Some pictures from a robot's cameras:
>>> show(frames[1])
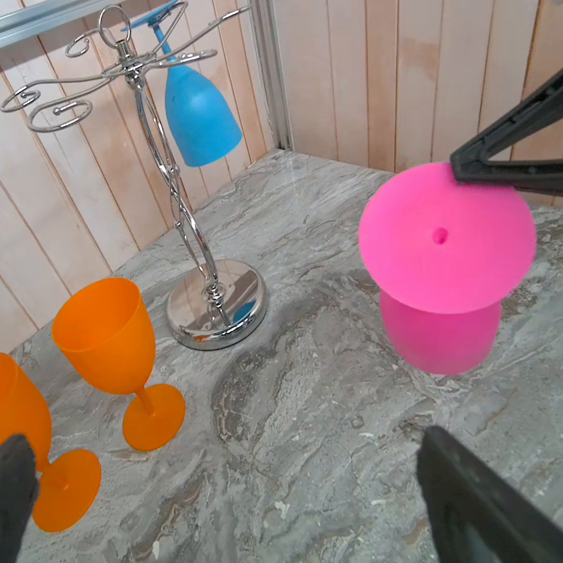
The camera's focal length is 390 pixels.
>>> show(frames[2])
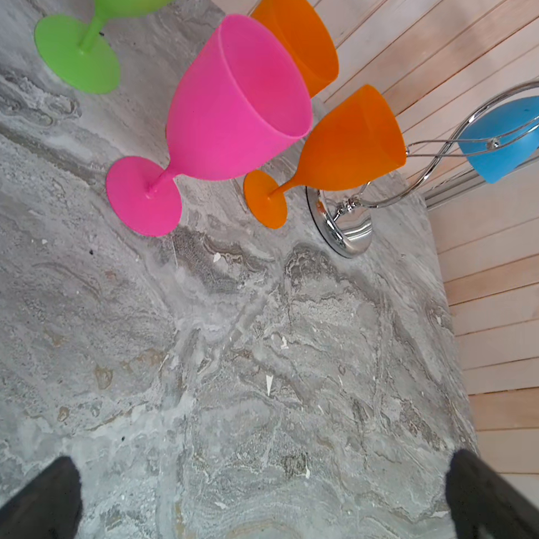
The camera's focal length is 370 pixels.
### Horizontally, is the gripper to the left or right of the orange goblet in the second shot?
left

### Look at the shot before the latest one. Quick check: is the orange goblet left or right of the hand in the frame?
left

